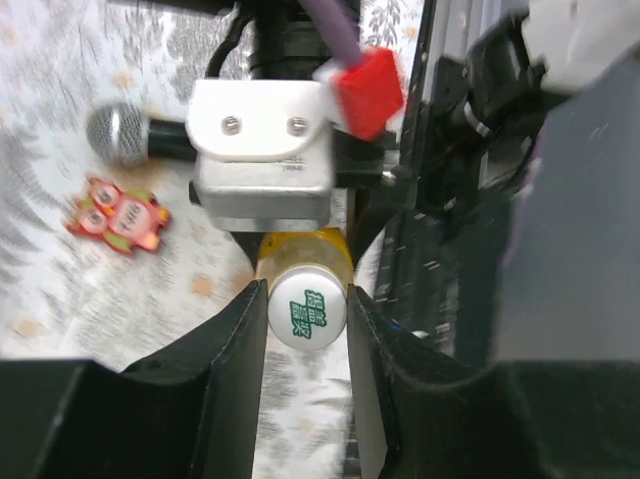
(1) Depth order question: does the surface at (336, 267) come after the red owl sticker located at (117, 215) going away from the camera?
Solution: No.
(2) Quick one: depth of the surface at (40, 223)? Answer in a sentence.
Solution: The surface at (40, 223) sits about 31.5 cm away.
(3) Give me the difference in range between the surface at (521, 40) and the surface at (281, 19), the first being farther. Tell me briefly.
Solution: About 13.0 cm further away.
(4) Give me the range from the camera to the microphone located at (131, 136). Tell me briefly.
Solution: Looks like 30.8 cm.
